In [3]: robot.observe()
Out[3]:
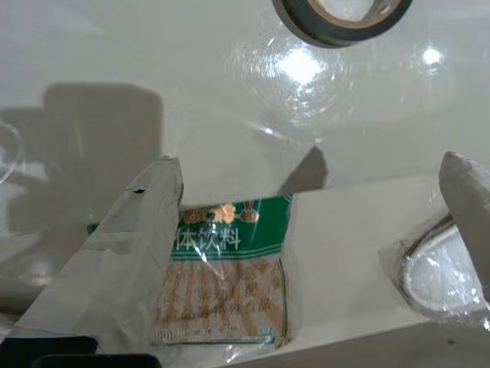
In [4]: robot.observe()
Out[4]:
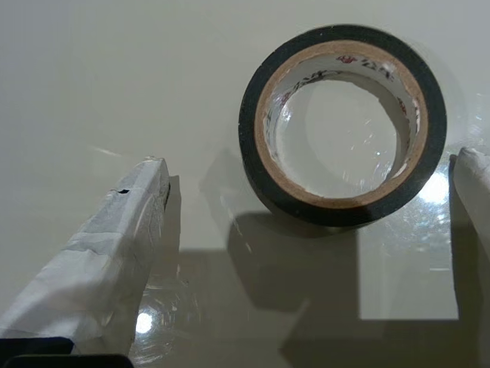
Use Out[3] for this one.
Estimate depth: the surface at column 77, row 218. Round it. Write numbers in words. twenty-one centimetres
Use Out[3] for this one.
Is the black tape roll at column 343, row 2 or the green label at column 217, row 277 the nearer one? the black tape roll
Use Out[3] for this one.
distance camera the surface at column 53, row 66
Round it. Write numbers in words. nineteen centimetres
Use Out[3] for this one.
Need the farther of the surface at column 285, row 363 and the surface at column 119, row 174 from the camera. the surface at column 285, row 363
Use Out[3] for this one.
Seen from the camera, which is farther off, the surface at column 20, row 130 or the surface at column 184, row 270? the surface at column 184, row 270
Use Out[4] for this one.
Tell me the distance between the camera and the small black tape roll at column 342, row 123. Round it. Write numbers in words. fourteen centimetres
